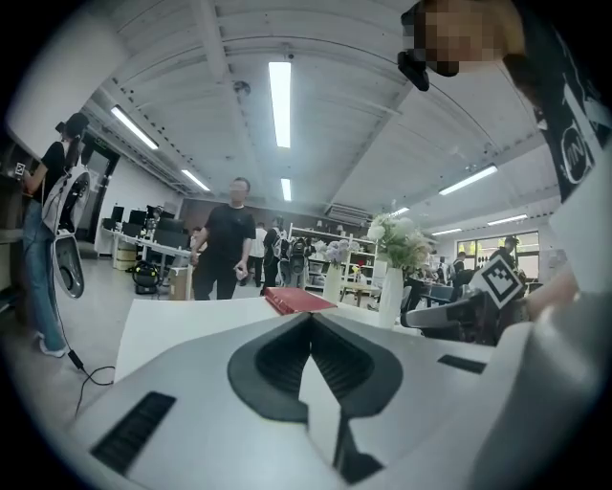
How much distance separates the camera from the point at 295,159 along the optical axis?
106.85 inches

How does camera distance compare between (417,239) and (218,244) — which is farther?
(218,244)

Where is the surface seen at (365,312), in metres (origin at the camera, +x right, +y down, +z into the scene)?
(0.266, 0.311, 0.597)

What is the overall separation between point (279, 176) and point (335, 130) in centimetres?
197.9

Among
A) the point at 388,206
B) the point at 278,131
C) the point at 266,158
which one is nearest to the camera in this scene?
the point at 278,131

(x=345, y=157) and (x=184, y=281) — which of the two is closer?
(x=184, y=281)

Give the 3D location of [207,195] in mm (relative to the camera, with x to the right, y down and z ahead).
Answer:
(-3532, -1715, 4347)

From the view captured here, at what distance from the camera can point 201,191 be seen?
4228 mm

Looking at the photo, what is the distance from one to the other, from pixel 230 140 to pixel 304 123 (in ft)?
4.798

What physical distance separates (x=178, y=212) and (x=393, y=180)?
6.610 meters

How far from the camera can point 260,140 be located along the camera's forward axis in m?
2.216

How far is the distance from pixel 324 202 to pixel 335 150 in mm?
2175

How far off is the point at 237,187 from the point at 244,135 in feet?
4.875

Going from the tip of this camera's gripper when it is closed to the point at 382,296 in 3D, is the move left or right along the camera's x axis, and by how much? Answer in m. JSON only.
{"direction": "right", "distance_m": 0.257}

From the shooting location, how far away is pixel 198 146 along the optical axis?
229.8 cm

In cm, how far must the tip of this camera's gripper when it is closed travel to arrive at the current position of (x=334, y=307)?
40.6

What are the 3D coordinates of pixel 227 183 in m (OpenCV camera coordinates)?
(-2.536, -1.933, 4.022)

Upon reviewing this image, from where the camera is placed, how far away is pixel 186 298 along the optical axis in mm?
1704

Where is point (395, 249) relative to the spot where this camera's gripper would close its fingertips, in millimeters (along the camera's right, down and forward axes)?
(276, -37, 315)

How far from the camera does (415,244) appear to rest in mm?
406

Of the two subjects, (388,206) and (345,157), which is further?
(388,206)

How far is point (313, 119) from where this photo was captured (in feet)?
5.552

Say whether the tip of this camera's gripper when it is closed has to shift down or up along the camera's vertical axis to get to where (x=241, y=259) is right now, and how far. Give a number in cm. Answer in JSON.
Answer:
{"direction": "down", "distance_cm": 9.7}

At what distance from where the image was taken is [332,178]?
10.624ft

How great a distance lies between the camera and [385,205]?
4115mm

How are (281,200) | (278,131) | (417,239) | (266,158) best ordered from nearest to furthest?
1. (417,239)
2. (278,131)
3. (266,158)
4. (281,200)

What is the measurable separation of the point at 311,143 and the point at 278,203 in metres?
2.725
